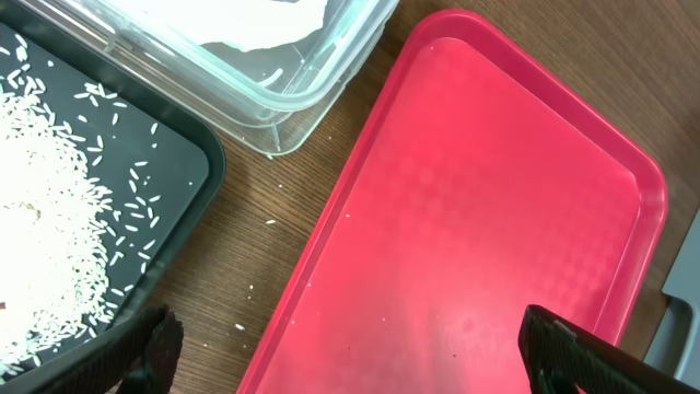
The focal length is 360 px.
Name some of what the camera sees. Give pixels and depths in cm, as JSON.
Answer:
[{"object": "glossy red tray", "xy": [493, 219], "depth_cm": 28.3}]

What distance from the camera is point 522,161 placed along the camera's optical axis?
29.0 cm

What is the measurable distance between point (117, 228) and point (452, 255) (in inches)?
8.81

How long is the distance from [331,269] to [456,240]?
0.330 ft

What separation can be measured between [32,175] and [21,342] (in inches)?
3.50

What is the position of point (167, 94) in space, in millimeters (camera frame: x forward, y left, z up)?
(201, 104, 59)

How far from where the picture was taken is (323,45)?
22.5 cm

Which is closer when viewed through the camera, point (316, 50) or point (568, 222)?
point (316, 50)

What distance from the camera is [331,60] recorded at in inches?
5.09

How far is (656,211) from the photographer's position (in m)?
0.330

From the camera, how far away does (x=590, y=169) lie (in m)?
0.315

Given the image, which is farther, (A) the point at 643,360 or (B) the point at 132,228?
(A) the point at 643,360

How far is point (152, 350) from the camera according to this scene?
3.27 inches

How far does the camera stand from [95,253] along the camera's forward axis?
0.196 meters

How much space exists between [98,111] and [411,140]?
7.63 inches

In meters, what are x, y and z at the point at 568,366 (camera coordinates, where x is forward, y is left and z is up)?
(0.075, -0.046, -0.036)

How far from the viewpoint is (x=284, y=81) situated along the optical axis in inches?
8.68

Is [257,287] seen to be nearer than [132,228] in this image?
No
